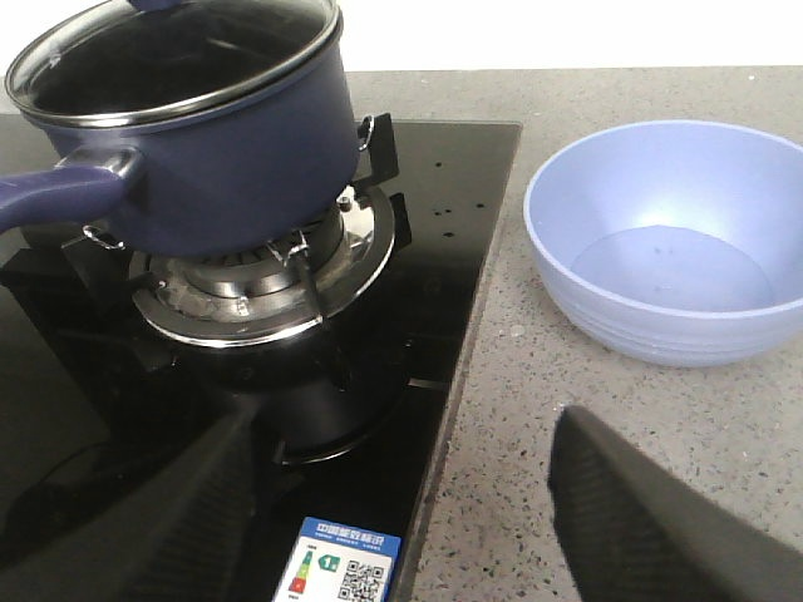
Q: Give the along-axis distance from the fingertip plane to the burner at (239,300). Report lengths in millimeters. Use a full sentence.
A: Along the gripper's pointing direction, the burner at (239,300) lies ahead of the fingertips by 250 millimeters.
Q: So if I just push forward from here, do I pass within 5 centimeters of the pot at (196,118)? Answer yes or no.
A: no
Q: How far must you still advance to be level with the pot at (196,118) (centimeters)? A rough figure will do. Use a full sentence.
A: Measured along the approach axis, the fingertips are short of the pot at (196,118) by 18 centimeters.
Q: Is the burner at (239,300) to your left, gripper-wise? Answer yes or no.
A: yes
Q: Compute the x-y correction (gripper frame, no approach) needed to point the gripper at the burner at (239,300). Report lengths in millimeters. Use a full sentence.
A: To line the gripper up with the burner at (239,300) in its own frame, it should move 99 millimeters to the left and 67 millimeters down.
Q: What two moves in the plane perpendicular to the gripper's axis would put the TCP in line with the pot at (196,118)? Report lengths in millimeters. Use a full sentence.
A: To line the gripper up with the pot at (196,118) in its own frame, it should move 90 millimeters to the left and 45 millimeters up.
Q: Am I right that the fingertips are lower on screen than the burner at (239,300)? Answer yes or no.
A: Yes.
